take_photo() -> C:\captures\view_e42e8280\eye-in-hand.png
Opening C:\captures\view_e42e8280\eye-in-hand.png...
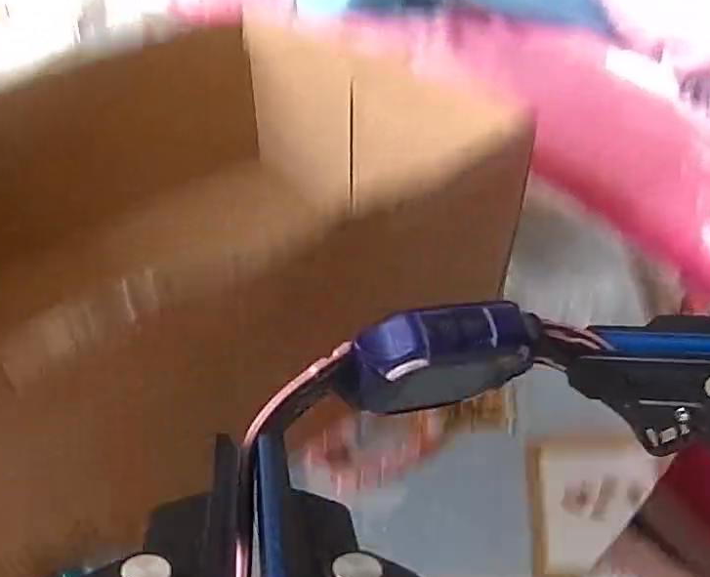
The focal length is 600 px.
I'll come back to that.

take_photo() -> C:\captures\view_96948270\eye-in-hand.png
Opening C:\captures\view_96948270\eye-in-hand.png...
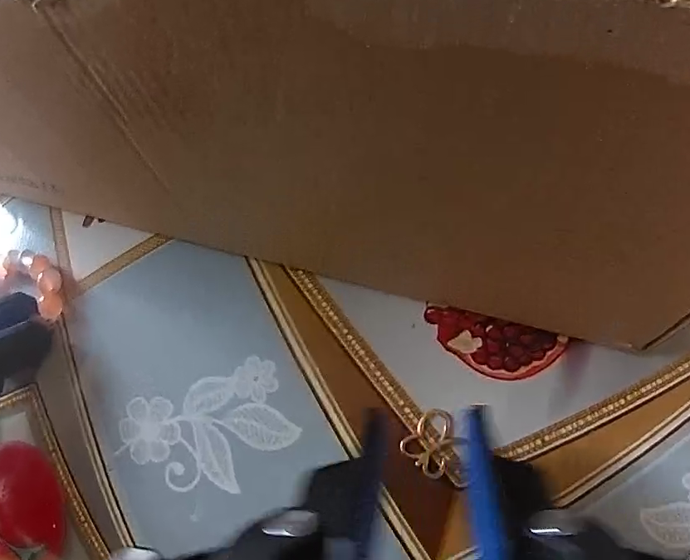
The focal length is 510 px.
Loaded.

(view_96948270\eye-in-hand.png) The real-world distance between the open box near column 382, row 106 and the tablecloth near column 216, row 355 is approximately 0.10 m.
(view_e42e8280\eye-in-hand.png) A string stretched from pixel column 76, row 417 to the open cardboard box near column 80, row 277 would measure 0.21 m.
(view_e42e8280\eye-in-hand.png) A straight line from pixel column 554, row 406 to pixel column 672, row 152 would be 0.26 m long.
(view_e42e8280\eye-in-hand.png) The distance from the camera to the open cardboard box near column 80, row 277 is 0.33 m.
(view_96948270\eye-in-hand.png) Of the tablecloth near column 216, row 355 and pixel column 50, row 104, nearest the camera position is pixel column 50, row 104.
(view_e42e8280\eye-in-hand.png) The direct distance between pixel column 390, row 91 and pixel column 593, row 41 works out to 0.44 m.
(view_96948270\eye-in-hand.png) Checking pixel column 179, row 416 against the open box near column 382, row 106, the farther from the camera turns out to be pixel column 179, row 416.
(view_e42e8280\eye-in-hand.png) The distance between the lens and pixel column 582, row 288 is 0.32 m.
